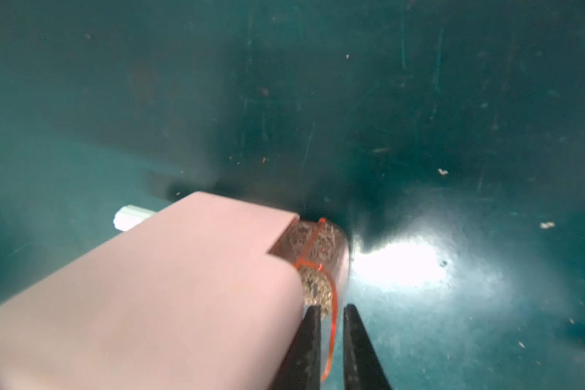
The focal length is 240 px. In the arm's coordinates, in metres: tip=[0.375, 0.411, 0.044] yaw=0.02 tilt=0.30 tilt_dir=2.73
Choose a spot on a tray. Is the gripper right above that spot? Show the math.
Tray: at (320, 255)
Where the gripper would land: (333, 290)
Gap right in the picture ≈ -0.004 m
Gap up in the picture ≈ 0.023 m
Picture right, in the arm's axes = (cos(yaw), sin(yaw)) = (cos(0.02), sin(0.02)) = (1.000, 0.020)
Picture up, in the arm's axes = (-sin(yaw), cos(yaw)) = (-0.020, 1.000)
Move = gap right * picture right + gap up * picture up = -0.004 * (1.000, 0.020) + 0.023 * (-0.020, 1.000) = (-0.004, 0.023) m
Goal = tip + move = (0.375, 0.411) + (-0.004, 0.023) = (0.371, 0.434) m
Distance to move = sqrt((-0.004)^2 + 0.023^2) = 0.023 m
Lined up (within 0.02 m)? 0.023 >= 0.02, so no
